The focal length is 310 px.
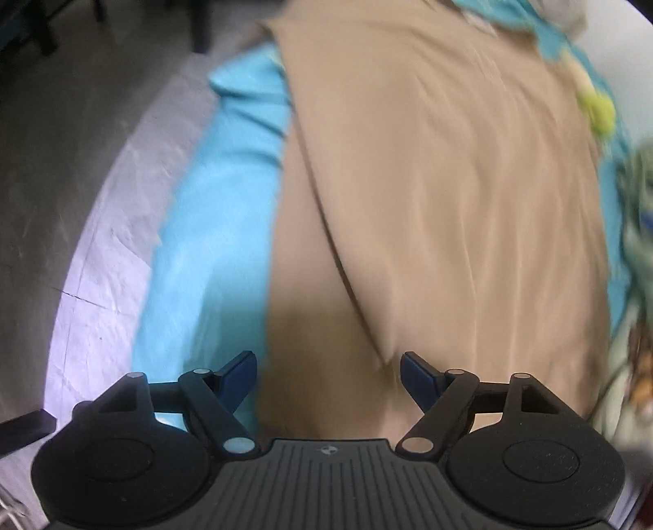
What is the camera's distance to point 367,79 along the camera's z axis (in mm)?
209

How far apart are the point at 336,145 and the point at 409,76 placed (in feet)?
0.385

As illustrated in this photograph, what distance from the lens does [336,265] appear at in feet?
0.590

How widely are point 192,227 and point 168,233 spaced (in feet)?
0.067

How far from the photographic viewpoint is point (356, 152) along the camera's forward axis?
0.628 ft

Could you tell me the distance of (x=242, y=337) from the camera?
171 millimetres

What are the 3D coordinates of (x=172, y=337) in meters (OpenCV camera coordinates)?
(-0.098, 0.033, 0.171)

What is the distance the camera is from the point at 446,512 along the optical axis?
0.040m

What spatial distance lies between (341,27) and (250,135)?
0.168m

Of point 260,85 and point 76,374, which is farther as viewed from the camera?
point 76,374

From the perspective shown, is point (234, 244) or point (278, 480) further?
point (234, 244)

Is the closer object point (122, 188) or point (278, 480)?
point (278, 480)

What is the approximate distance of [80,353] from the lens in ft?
1.530

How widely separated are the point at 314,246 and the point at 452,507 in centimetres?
15.7

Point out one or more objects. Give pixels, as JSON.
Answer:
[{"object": "grey floor", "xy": [60, 163]}]

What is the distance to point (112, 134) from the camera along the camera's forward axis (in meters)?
0.541

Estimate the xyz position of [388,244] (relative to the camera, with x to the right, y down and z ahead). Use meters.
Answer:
(0.036, -0.025, 0.183)

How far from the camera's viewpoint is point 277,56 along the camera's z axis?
0.204 metres
